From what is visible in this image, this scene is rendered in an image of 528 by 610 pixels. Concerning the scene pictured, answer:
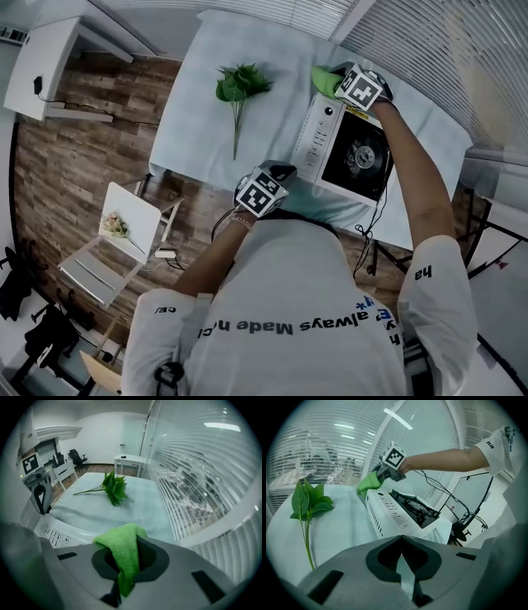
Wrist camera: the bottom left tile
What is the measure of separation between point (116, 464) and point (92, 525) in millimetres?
1310

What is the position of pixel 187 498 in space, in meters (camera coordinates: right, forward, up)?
(0.217, 0.193, 0.025)

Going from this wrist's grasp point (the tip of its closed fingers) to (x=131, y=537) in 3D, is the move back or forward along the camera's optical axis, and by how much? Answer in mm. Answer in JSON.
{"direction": "back", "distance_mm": 29}

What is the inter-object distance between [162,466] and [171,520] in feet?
1.443

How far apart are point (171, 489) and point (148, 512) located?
0.608ft

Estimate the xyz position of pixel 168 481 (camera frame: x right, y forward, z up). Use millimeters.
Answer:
(224, 332, 144)

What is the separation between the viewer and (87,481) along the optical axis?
35.1 cm

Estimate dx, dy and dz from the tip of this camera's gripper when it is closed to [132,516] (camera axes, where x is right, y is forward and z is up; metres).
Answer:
(0.008, 0.138, 0.008)

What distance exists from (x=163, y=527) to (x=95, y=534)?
25.4cm

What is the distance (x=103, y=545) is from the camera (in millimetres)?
64

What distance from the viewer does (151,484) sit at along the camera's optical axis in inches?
17.03

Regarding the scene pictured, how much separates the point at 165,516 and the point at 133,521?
152mm

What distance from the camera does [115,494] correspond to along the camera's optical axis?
257mm

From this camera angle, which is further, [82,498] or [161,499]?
[161,499]

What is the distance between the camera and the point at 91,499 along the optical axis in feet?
0.864

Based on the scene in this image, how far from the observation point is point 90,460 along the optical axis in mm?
2499

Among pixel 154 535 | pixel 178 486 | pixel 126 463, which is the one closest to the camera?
pixel 154 535

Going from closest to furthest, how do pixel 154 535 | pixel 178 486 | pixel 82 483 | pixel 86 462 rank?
pixel 154 535 < pixel 178 486 < pixel 82 483 < pixel 86 462

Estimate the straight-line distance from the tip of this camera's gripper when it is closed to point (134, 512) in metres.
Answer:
0.152

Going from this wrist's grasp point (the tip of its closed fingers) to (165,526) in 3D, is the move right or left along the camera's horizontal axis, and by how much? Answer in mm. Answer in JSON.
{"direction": "right", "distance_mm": 145}

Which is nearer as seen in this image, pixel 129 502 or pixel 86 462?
pixel 129 502

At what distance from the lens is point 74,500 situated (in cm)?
24.1

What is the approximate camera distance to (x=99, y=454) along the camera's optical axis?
2279mm

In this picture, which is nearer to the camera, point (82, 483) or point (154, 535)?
point (154, 535)

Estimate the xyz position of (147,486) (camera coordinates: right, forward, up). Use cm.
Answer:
(10.3, 40.8, 12.8)

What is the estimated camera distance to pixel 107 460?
2.506 m

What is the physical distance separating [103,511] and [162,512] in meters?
0.264
